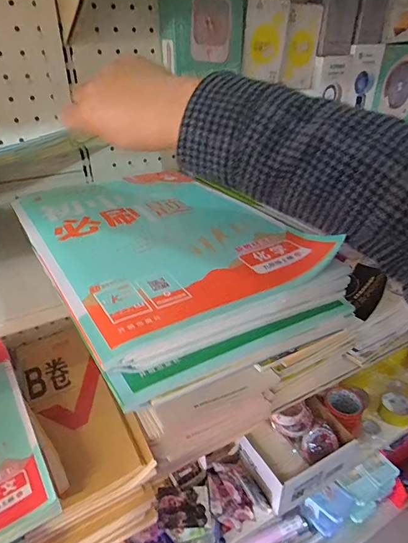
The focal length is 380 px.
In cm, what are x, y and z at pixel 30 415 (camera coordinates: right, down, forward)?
(-20.8, 17.2, 45.0)

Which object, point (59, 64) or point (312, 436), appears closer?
point (59, 64)

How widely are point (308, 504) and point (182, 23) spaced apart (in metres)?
1.286

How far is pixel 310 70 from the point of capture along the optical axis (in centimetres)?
61.4

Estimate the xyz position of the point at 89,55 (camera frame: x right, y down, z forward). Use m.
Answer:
(-0.149, -0.282, 0.491)

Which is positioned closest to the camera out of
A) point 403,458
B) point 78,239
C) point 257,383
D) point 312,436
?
point 78,239

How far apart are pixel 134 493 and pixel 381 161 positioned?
449 millimetres

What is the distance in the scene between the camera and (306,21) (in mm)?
574

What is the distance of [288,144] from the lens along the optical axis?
0.839 ft

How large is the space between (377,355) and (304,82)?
0.484m

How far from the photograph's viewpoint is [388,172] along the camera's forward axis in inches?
9.09

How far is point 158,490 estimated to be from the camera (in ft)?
2.531

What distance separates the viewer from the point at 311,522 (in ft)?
3.817

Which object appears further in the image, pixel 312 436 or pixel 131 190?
pixel 312 436

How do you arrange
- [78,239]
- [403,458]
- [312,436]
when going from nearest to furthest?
[78,239] → [312,436] → [403,458]

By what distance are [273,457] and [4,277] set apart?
0.703 meters

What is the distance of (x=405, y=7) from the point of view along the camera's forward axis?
645 mm

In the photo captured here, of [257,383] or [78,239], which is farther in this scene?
[257,383]

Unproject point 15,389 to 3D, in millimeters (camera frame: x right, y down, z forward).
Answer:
(-241, 150, 480)

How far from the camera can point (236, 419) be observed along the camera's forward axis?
52.8 centimetres

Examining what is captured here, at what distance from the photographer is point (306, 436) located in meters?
0.851

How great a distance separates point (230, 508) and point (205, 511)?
0.166 ft

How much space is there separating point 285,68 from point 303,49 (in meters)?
0.040
